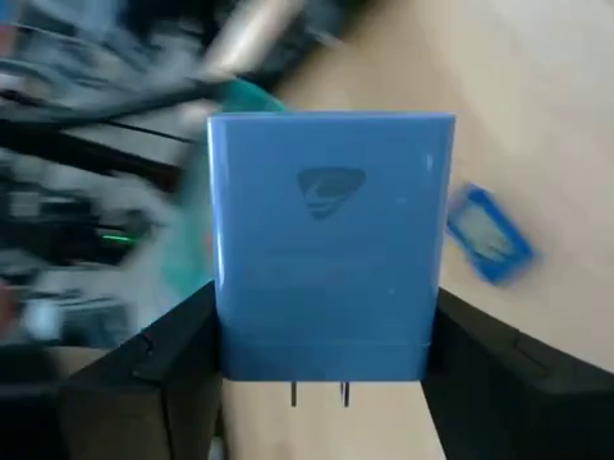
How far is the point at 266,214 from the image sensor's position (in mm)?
78

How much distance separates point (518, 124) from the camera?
29.3 centimetres

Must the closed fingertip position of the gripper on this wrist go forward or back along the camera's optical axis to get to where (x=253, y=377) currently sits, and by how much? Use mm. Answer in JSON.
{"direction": "back", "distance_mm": 23}

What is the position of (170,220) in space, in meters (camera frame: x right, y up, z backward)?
(-0.190, 0.013, -0.568)

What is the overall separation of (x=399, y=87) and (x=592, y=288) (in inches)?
8.72

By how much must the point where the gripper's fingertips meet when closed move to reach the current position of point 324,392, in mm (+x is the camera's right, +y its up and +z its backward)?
(11, -126, -259)

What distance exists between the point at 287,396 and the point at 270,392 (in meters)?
0.026

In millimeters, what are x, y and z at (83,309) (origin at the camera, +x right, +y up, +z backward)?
(-897, -321, -1616)

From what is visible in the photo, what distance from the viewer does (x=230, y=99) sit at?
1.541 feet

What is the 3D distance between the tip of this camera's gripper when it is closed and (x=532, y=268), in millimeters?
210

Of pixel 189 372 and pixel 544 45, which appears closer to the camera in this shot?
pixel 189 372

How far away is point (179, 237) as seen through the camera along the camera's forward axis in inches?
20.61

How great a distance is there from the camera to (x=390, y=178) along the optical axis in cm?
7.7

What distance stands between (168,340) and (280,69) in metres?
0.468

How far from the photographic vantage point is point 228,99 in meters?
0.476

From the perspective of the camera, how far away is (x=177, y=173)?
1.968ft

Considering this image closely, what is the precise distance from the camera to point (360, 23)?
1.404ft

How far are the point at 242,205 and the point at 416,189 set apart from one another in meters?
0.032

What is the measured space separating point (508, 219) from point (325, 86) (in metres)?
0.251

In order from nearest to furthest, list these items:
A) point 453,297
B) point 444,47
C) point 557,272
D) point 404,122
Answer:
1. point 404,122
2. point 453,297
3. point 557,272
4. point 444,47

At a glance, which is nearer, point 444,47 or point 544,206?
point 544,206

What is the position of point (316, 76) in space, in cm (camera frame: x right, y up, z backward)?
(1.0, 17.1, -46.2)

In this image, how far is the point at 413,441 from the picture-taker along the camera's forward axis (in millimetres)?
301

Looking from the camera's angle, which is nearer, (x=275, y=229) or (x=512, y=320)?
(x=275, y=229)

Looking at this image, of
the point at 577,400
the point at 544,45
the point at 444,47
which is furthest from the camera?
the point at 444,47

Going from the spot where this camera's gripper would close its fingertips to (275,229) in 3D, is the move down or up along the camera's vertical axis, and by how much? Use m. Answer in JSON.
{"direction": "up", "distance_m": 0.018}

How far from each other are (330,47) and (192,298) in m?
0.425
